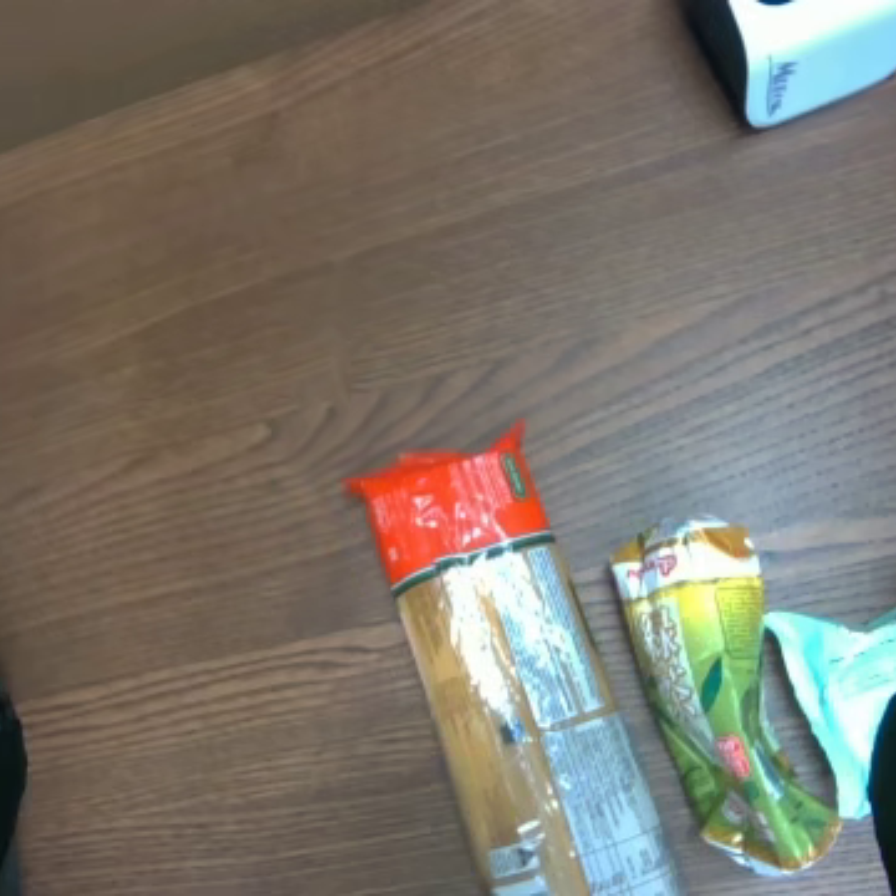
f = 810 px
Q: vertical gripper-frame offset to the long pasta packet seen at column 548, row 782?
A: Just 20.0 cm down.
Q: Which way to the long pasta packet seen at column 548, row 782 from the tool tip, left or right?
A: My answer: right.
